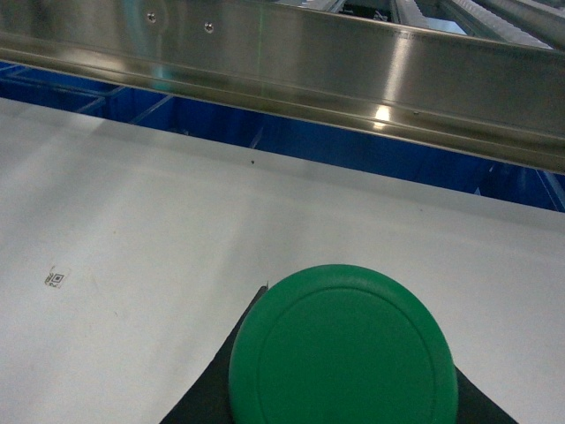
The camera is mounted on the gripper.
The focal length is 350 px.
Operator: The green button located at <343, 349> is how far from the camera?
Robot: 2.5 inches
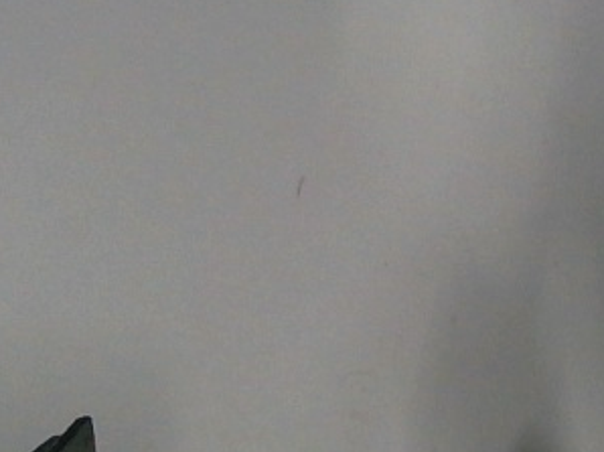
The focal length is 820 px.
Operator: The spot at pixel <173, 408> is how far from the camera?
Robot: 5.3 inches
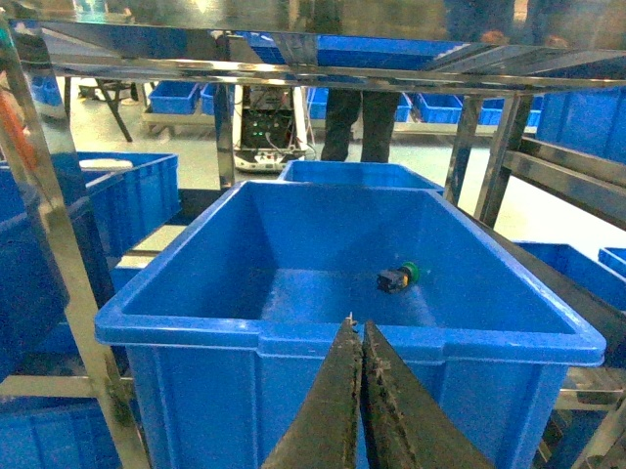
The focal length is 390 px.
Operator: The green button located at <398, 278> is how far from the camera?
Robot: 26.5 inches
